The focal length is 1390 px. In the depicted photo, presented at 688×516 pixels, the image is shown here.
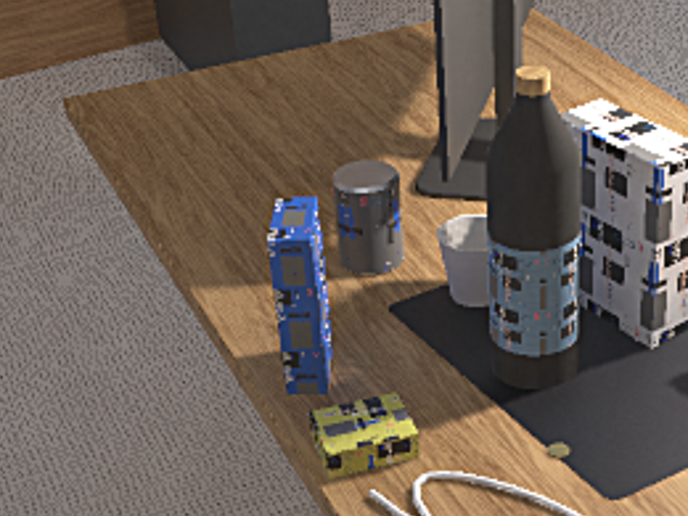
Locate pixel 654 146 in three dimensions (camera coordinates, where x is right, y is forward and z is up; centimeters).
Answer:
(29.8, 133.0, 10.7)

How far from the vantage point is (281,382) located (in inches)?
54.95

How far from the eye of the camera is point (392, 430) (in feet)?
4.151

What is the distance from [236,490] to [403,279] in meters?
0.842

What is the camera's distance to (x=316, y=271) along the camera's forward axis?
1321mm

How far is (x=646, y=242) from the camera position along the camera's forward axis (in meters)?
1.344

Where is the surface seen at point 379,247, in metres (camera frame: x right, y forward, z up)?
(0.040, 1.540, 0.011)

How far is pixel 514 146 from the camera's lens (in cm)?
123.9

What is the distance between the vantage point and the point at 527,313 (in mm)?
1306

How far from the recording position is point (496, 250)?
4.251 ft

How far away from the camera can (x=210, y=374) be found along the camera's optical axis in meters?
2.573

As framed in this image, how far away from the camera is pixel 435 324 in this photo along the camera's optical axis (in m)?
1.465

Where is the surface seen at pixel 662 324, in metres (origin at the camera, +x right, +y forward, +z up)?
(0.322, 1.387, -0.066)
